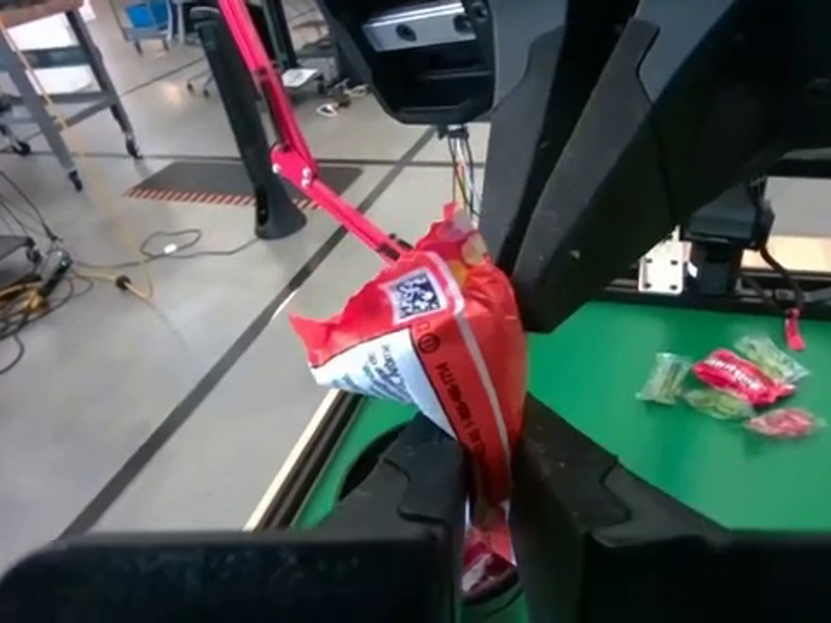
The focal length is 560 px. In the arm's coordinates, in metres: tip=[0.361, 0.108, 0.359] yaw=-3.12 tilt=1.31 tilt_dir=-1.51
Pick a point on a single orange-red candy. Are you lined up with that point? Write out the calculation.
Single orange-red candy: at (431, 353)
Where the gripper would land if lowered straight down: (484, 414)
Gap right in the picture: about -0.006 m
Gap up in the picture: about -0.018 m (measured in the arm's xy plane; from this camera angle, the point appears above the landing spot)
Picture right, in the arm's axes = (cos(yaw), sin(yaw)) = (cos(-3.12), sin(-3.12)) = (-1.000, -0.022)
Picture up, in the arm's axes = (-sin(yaw), cos(yaw)) = (0.022, -1.000)
Move = gap right * picture right + gap up * picture up = -0.006 * (-1.000, -0.022) + (-0.018) * (0.022, -1.000) = (0.006, 0.018) m
New position = tip + move = (0.361, 0.108) + (0.006, 0.018) = (0.367, 0.126) m
Distance to move = sqrt(0.006^2 + 0.018^2) = 0.019 m
Lined up (within 0.02 m)? 0.019 < 0.02, so yes
